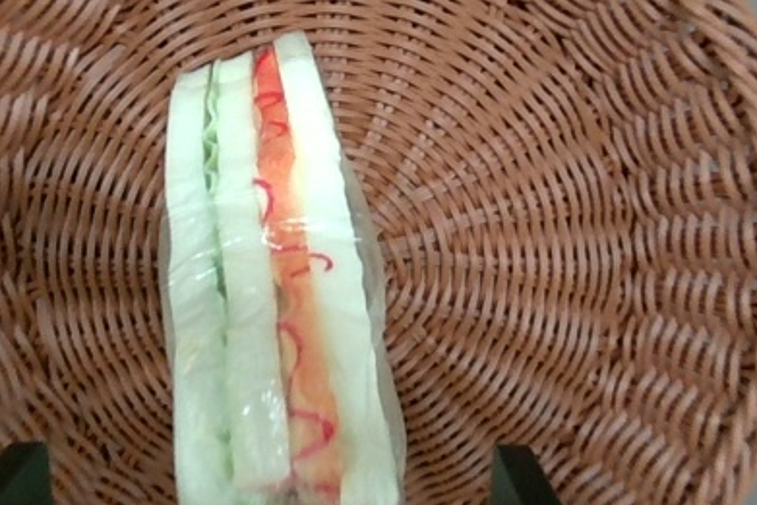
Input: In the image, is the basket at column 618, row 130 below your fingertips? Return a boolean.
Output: False.
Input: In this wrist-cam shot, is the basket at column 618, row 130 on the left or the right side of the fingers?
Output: I'd say right.
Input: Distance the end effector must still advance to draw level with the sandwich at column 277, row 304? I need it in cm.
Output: About 1.7 centimetres along the axis.
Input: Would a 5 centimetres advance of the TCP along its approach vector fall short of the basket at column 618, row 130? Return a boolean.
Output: True
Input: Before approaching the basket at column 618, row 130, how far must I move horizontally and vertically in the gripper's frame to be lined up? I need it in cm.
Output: To line the gripper up with the basket at column 618, row 130 in its own frame, it should move 11.1 centimetres to the right and 6.5 centimetres up.
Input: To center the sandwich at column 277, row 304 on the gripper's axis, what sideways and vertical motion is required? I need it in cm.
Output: Go 0.1 centimetres to the left and 3.0 centimetres up.
